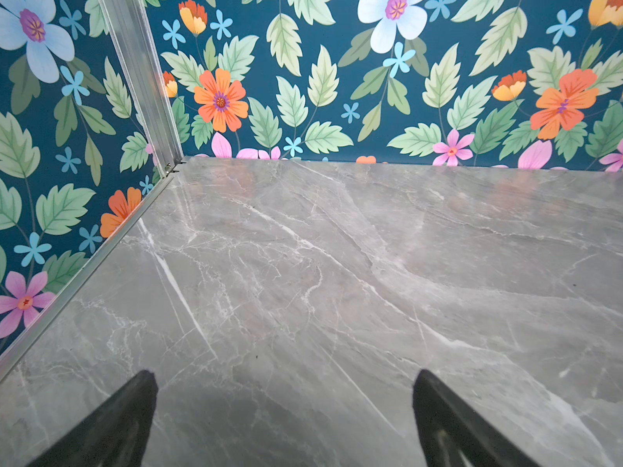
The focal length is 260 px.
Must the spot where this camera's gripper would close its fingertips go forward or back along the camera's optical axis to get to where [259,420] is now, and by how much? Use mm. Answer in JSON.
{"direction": "forward", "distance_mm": 67}

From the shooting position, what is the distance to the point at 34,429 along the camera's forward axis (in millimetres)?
147

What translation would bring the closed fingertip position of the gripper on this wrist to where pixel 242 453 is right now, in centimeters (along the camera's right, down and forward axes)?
(-3.1, 6.9, 5.5)

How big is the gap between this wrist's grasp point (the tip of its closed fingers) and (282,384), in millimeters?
95

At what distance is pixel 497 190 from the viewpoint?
37.0 cm

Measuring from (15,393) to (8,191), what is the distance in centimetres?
18.1

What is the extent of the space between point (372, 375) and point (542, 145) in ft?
1.481

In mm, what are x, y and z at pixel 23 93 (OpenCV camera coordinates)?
(-288, -132, 234)

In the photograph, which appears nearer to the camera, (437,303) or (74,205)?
(437,303)

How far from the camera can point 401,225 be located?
30.9 cm

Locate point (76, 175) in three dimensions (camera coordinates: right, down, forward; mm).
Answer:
(-289, -67, 294)

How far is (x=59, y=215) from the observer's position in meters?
0.274

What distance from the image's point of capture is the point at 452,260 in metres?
0.272

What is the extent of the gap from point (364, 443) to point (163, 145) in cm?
48.0

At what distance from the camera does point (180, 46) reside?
36.9 cm

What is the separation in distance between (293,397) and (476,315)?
0.526ft

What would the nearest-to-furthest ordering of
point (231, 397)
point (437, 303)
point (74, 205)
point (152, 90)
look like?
point (231, 397) < point (437, 303) < point (74, 205) < point (152, 90)

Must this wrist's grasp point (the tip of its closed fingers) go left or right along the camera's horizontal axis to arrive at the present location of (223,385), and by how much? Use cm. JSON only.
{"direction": "left", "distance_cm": 5.1}

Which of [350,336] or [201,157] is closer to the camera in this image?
[350,336]

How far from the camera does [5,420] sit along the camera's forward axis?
0.148m

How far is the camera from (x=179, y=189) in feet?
1.158

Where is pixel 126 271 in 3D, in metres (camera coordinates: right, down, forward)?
(-0.185, 0.035, 0.242)

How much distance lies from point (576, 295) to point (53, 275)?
521 mm

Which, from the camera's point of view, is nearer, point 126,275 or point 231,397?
point 231,397

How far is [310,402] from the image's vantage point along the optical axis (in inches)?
6.66

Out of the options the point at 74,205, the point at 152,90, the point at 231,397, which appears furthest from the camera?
the point at 152,90

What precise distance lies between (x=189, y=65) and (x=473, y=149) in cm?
45.9
